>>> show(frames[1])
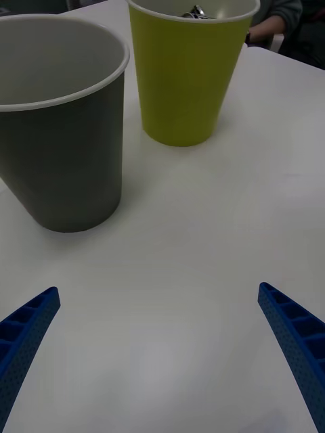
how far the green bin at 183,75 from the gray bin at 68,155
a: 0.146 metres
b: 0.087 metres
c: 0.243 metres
c

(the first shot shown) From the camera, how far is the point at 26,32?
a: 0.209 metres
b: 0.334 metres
b

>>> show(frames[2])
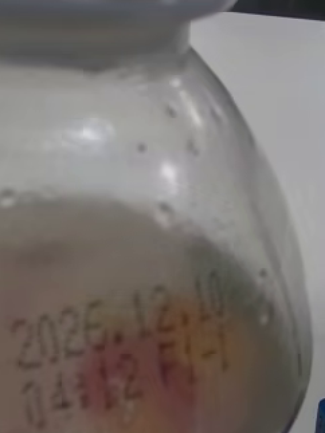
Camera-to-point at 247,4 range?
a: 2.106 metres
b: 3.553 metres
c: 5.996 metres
b

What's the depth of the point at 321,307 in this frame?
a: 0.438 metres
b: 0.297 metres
b

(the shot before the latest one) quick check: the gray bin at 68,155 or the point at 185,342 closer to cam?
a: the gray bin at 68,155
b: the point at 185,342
a

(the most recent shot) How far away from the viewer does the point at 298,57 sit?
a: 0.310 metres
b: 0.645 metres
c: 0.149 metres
b

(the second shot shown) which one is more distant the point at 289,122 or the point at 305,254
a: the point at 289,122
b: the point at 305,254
a

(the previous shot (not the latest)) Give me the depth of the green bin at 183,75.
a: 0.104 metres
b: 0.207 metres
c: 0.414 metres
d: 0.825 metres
c

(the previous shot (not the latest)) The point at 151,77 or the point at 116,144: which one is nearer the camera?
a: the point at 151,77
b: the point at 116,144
b

